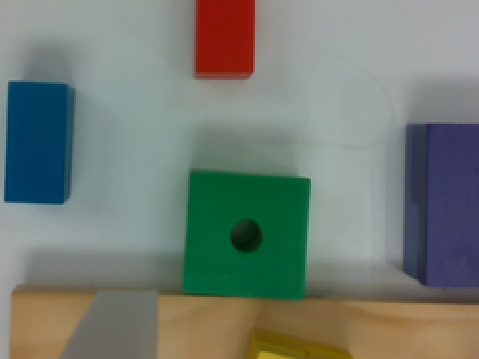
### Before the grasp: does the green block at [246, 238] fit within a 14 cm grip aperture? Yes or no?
yes

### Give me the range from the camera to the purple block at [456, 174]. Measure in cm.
approx. 29.0 cm

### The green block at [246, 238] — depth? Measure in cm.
approx. 30.3 cm

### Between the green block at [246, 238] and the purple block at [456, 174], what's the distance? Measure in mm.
approx. 103 mm

